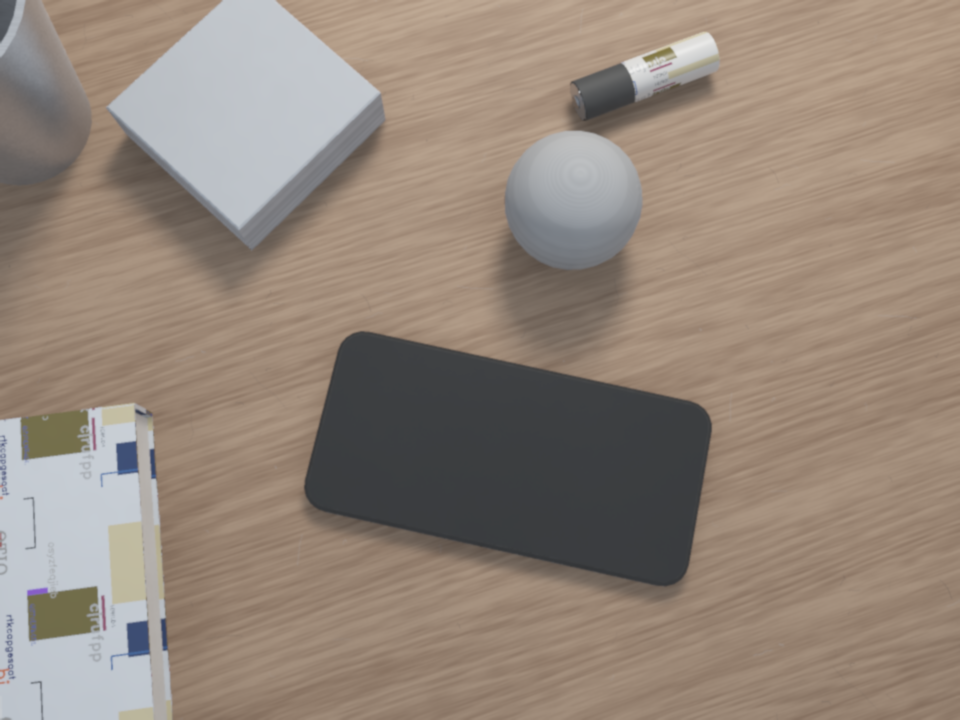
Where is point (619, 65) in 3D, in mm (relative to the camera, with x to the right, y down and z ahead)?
(61, -129, 448)

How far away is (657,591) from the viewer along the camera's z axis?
416 millimetres

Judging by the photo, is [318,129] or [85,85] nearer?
[318,129]

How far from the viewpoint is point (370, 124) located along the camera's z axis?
1.470 ft

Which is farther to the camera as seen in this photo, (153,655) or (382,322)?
(382,322)

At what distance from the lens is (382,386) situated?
16.71 inches

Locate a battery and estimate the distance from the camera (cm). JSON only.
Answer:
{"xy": [644, 76], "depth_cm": 44.6}

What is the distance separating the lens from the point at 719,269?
446 mm

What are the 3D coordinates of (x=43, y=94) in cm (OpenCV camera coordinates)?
(-17.0, -10.3, 39.6)

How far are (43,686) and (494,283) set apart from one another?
0.782 feet

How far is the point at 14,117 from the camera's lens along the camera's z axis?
389 mm

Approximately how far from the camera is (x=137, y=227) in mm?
447

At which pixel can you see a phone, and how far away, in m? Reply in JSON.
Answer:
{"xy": [510, 458], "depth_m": 0.419}

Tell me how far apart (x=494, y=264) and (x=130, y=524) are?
0.184m

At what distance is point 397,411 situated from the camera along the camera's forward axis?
16.63 inches

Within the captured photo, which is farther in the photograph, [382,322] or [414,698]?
[382,322]

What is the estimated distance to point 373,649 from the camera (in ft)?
1.345

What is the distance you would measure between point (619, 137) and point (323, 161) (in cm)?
13.2

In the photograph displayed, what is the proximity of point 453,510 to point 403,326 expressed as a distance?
0.082 metres
